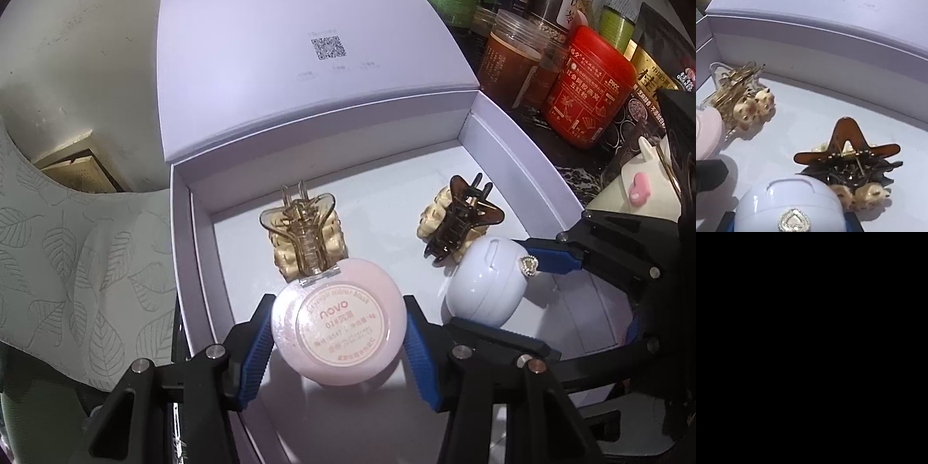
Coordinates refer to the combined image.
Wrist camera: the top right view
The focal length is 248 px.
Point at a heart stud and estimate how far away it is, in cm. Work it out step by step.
Pixel: (791, 224)
Opposite edges: (778, 222), (810, 222)
Apparent span = 810 - 778 = 32 px
Real span: about 1.1 cm
Distance from the camera = focal length * real span / apparent span = 248 * 1.1 / 32 = 8.5 cm
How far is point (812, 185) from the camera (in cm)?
10.0
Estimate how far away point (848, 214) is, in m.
0.112
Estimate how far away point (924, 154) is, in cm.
15.8
